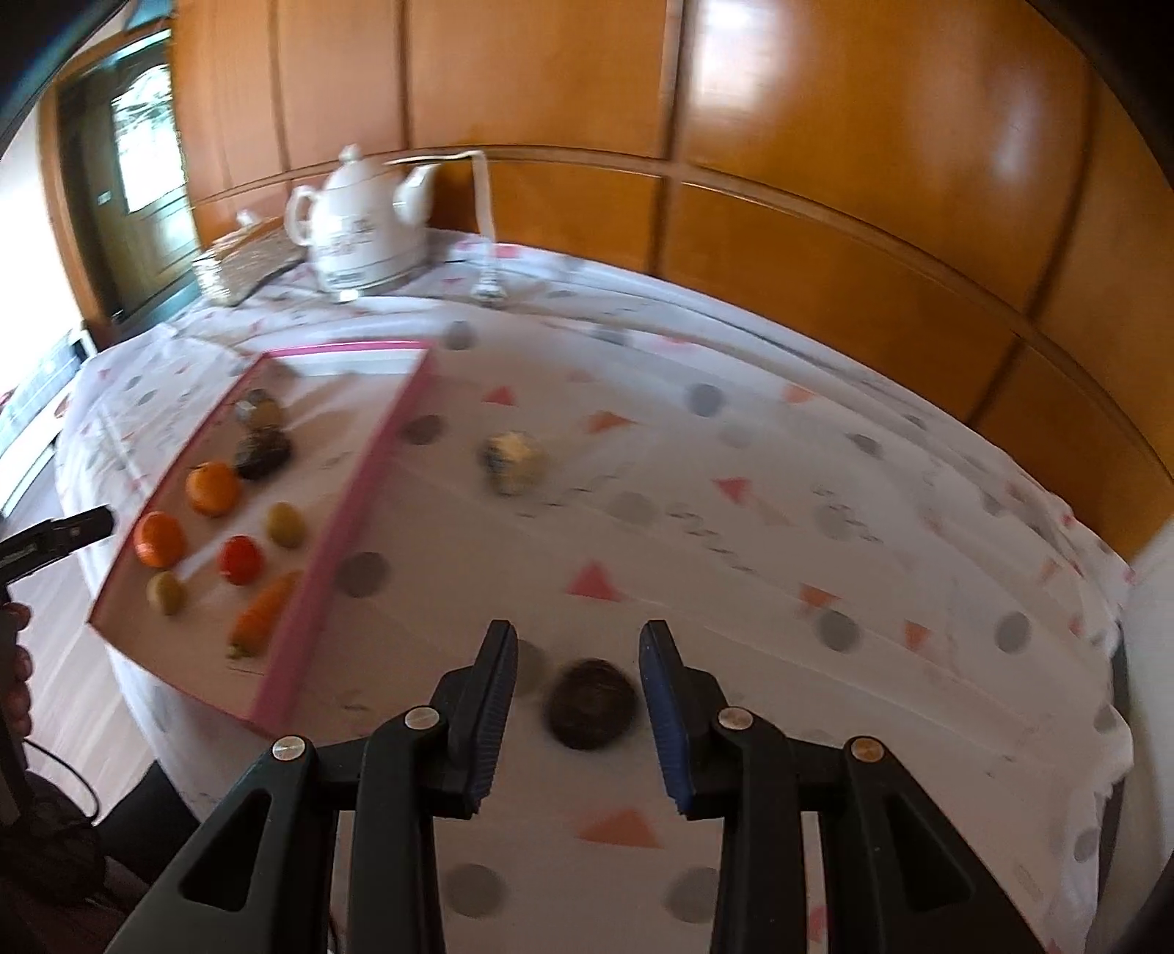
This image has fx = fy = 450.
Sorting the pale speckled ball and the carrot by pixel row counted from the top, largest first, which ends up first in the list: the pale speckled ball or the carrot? the carrot
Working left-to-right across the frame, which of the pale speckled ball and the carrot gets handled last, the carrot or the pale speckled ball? the pale speckled ball
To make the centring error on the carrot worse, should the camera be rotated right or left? right
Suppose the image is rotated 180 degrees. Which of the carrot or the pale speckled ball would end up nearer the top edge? the carrot
